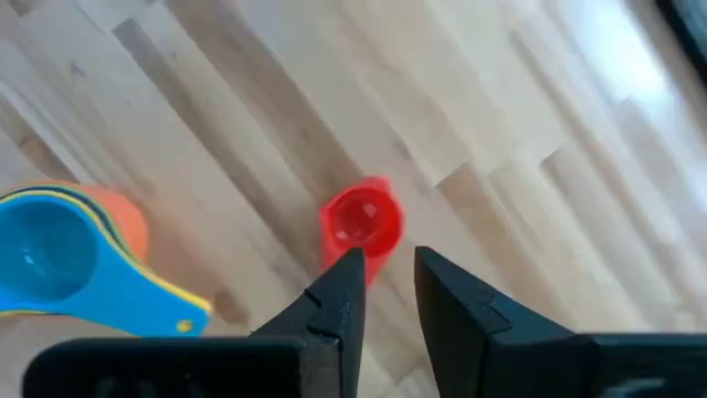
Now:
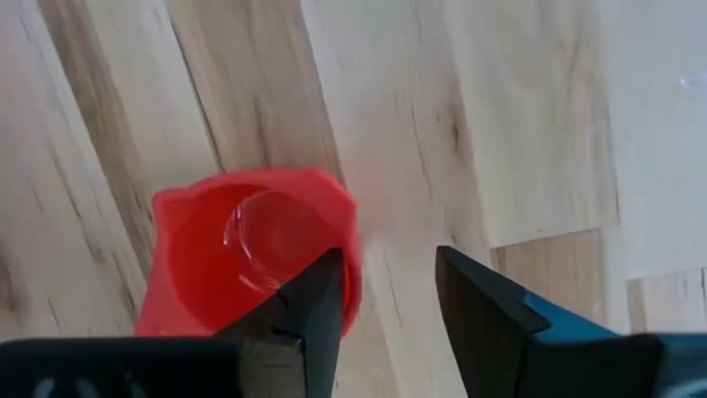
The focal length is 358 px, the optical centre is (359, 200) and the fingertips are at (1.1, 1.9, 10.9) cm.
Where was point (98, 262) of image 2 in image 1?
[277, 273]
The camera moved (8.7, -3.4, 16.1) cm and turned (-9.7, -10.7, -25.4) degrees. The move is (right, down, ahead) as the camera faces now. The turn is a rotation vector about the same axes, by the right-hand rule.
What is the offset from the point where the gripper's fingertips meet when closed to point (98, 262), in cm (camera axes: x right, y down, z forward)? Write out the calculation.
Match in image 1: (277, 273)
Lens distortion: small
Corrected for the turn = (277, 273) rotated by (9.7, 10.7, 25.4) degrees = (335, 186)
Parallax in x = 335 - 98 = 237 px
Pixels from centre = 335 - 359 = -24 px
Depth = (focal length * move right - pixels from centre * move ahead) / parallax = (358 * 8.7 - (-24) * 16.1) / 237 = (3114.6 - (-386.4)) / 237 = 3501 / 237 = 14.8 cm
Right of the camera = (x - centre x) * depth / focal length = (98 - 359) * 14.8 / 358 = -10.8 cm
Down from the camera = (y - centre y) * depth / focal length = (262 - 200) * 14.8 / 358 = 2.6 cm
From the fingertips = (right, down, depth) - fingertips = (-10.8, 2.6, 14.8) - (1.1, 1.9, 10.9) = (-11.9, 0.7, 3.9) cm
If I closed now, would that point be between the fingertips? no
